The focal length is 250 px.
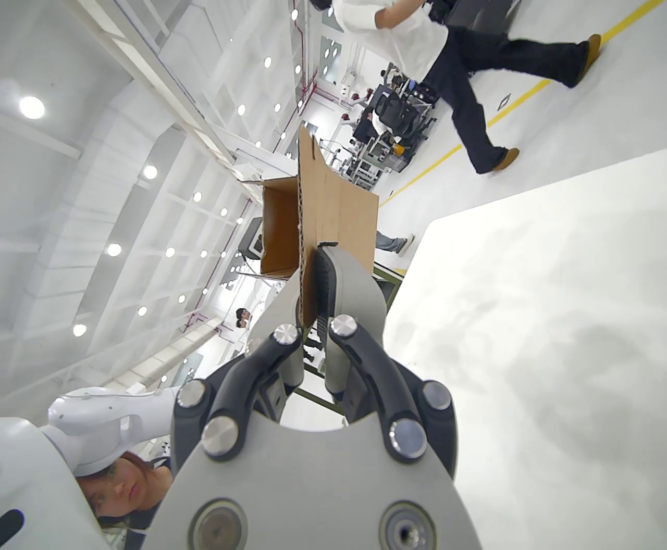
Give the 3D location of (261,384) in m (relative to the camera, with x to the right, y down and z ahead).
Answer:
(-0.020, 0.037, 0.072)

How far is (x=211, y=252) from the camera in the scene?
20.128ft

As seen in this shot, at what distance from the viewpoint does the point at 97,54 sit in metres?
2.868

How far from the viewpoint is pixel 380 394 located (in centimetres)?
6.5

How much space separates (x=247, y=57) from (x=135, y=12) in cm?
210.1

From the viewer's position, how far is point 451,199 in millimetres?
1937

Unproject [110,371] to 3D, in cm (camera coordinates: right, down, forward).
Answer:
(-418.3, 216.5, 451.1)

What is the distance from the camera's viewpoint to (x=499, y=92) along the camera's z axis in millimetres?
1928

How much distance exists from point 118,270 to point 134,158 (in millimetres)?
1864

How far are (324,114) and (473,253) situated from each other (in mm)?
6589

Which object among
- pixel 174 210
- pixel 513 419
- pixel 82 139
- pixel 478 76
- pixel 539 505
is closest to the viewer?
pixel 539 505

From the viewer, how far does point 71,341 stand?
369.6cm

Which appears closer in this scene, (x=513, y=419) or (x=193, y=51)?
(x=513, y=419)

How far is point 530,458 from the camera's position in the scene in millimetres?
217

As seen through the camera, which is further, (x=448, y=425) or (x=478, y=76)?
(x=478, y=76)

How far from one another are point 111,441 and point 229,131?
5.128 meters

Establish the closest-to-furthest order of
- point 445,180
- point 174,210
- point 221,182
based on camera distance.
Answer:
1. point 445,180
2. point 174,210
3. point 221,182

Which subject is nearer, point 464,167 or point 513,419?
point 513,419

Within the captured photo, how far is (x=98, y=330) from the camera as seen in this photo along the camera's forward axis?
13.315 feet

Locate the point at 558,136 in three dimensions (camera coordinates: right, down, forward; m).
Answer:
(1.151, -0.609, 1.153)

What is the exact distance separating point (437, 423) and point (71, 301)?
5320 millimetres

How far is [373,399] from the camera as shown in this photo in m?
0.067

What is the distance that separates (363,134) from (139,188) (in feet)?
12.335
